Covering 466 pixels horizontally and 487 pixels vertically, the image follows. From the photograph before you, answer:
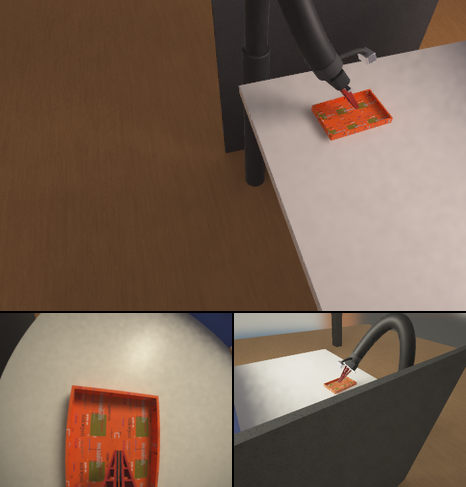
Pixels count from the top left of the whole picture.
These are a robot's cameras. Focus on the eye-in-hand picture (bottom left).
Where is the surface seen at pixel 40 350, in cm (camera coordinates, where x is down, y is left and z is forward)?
(-8.3, 12.6, 15.7)

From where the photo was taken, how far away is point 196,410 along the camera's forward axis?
0.208 metres

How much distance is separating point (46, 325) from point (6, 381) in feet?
0.429

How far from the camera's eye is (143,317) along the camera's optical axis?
24.8cm

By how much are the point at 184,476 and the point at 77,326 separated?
34.9cm

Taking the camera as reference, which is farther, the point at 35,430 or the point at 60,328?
the point at 60,328

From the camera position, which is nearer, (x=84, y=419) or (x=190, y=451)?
(x=84, y=419)

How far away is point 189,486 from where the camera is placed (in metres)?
0.158

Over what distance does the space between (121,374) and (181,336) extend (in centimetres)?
24.9

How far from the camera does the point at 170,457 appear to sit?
165 mm

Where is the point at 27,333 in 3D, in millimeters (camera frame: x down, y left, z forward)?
(-127, 171, 157)

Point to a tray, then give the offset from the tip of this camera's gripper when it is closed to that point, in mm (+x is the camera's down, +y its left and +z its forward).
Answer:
[109,432], offset (-17, 11, 29)

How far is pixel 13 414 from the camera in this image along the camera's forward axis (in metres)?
0.122

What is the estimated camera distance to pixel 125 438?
0.153 metres

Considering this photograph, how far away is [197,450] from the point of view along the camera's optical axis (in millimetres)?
184

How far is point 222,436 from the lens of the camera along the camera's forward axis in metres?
0.217

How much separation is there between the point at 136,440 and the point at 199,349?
34.7 centimetres

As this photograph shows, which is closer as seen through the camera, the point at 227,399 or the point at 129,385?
the point at 129,385
